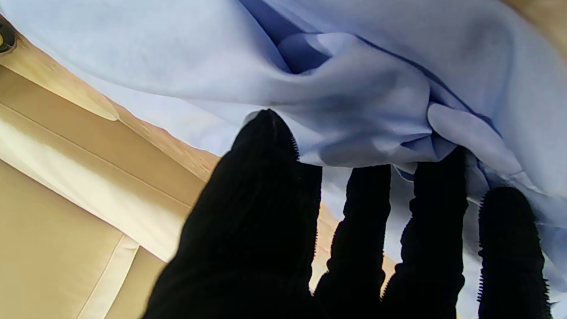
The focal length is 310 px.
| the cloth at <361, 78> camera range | 10 centimeters |
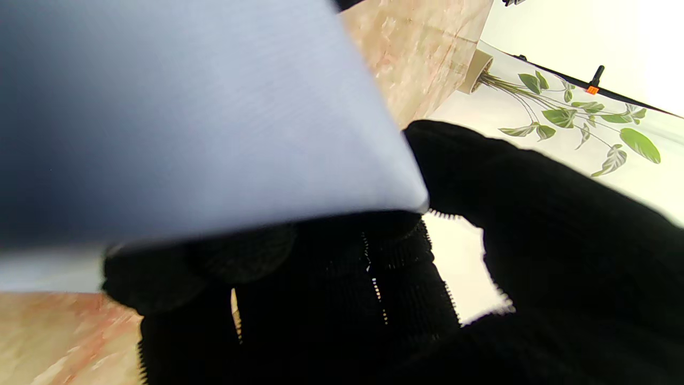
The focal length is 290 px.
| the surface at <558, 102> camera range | 74 centimeters |
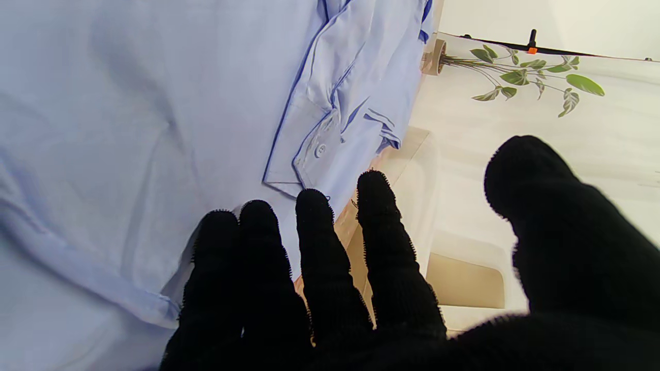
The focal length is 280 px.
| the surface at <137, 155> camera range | 10 centimeters |
